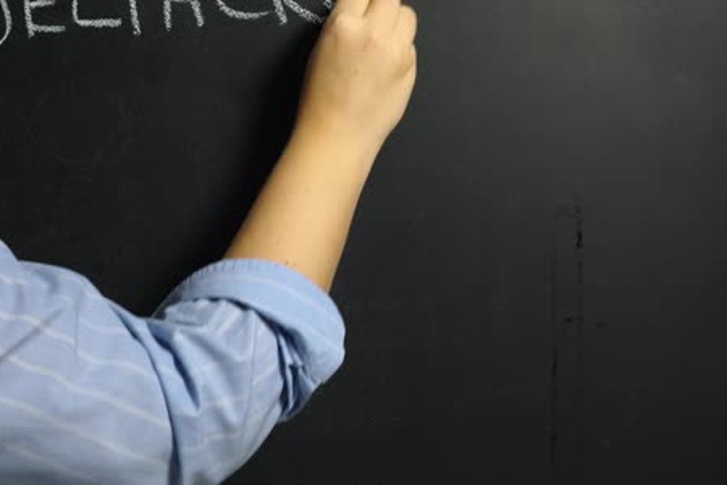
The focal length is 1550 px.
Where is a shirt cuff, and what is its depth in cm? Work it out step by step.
Location: (275, 307)
Opposite edges: (201, 269), (343, 343)
Apparent size = √((343 − 201)² + (343 − 269)²) = 160 px
True size ≈ 12.5 cm
Depth = focal length × true size ÷ apparent size = 1550 × 12.5 ÷ 160 = 121.1 cm
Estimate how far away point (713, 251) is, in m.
1.575
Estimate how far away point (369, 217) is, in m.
1.572
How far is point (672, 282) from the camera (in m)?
1.578
